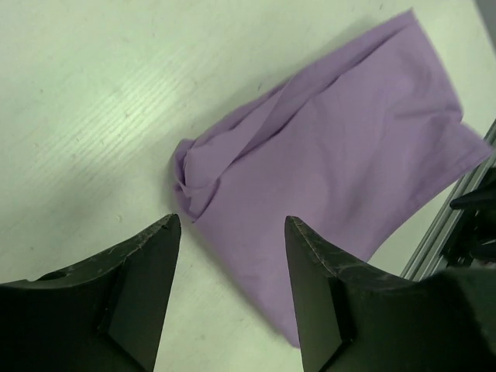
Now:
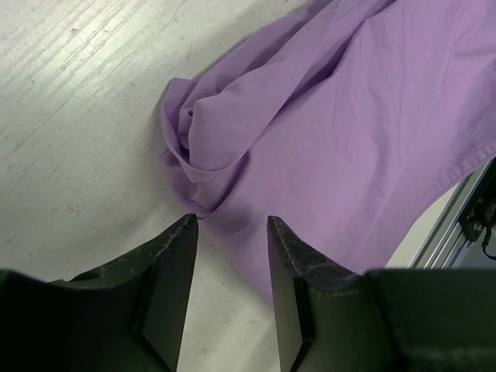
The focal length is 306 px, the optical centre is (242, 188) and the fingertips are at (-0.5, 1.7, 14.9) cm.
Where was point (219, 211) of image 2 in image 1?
[203, 216]
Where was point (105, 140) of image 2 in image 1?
[140, 176]
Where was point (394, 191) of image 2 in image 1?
[351, 215]
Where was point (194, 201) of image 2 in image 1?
[190, 211]
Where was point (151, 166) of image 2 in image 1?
[168, 192]
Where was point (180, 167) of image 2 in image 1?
[181, 189]
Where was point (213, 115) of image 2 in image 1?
[197, 157]
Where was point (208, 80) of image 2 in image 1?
[201, 139]
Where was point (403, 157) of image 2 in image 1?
[351, 189]
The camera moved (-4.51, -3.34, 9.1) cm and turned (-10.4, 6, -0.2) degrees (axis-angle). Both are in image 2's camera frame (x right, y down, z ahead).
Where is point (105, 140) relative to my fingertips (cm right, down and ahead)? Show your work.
Match in image 1: (140, 176)
Lens distortion: small
Without the rotation = (140, 176) rotated by (10.4, -6, 0.2) degrees = (100, 117)
Parallax in y = 117 - 140 = -23 px
Pixels from centre = 117 - 188 = -71 px
Depth = (focal length × move down - pixels from centre × move ahead) / parallax = (306 × (-3.34) - (-71) × 9.1) / (-23) = (-1022.04 - (-646.1)) / (-23) = -375.94 / (-23) = 16.3 cm
Right of the camera = (x - centre x) × depth / focal length = (105 - 242) × 16.3 / 306 = -7.3 cm
Down from the camera = (y - centre y) × depth / focal length = (140 - 188) × 16.3 / 306 = -2.6 cm
From the fingertips = (right, down, depth) - fingertips = (-7.3, -2.6, 16.3) - (-0.5, 1.7, 14.9) = (-6.8, -4.3, 1.4) cm
Would the fingertips close on that exact spot? no
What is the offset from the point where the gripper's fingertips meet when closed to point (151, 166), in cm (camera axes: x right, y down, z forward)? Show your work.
Match in image 1: (168, 192)
Lens distortion: small
Without the rotation = (168, 192) rotated by (10.4, -6, 0.2) degrees = (132, 135)
Parallax in y = 135 - 166 = -31 px
Pixels from centre = 135 - 188 = -53 px
Depth = (focal length × move down - pixels from centre × move ahead) / parallax = (306 × (-3.34) - (-53) × 9.1) / (-31) = (-1022.04 - (-482.3)) / (-31) = -539.74 / (-31) = 17.4 cm
Right of the camera = (x - centre x) × depth / focal length = (151 - 242) × 17.4 / 306 = -5.2 cm
Down from the camera = (y - centre y) × depth / focal length = (166 - 188) × 17.4 / 306 = -1.3 cm
From the fingertips = (right, down, depth) - fingertips = (-5.2, -1.3, 17.4) - (-0.5, 1.7, 14.9) = (-4.7, -3.0, 2.5) cm
Would the fingertips close on that exact spot? no
